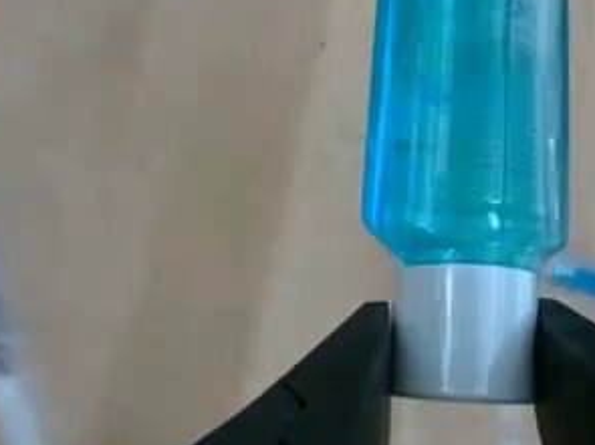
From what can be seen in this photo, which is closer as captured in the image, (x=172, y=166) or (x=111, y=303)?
(x=111, y=303)

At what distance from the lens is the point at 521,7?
3.80 inches

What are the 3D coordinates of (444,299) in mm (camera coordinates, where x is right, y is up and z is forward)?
(21, -11, 90)

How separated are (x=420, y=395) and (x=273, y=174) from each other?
0.202m

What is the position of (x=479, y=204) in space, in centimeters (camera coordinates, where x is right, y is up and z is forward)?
(2.6, 0.3, 9.0)

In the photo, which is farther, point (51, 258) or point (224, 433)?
point (51, 258)

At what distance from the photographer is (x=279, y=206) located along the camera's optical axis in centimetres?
28.2

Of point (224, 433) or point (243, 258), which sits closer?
point (224, 433)

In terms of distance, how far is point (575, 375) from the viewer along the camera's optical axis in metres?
0.077

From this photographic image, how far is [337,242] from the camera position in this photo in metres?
0.288

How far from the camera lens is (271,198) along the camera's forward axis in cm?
28.2

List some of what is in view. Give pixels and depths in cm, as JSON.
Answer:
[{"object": "small blue bottle", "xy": [464, 71], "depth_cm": 9.5}]

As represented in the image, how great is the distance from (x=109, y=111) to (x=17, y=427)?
0.386 ft

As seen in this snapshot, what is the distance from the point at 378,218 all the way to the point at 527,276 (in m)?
0.024

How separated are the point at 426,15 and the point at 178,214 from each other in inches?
7.01

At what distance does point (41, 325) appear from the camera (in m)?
0.233

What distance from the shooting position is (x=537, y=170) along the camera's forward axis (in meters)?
0.090

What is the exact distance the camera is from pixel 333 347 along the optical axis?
0.278 ft
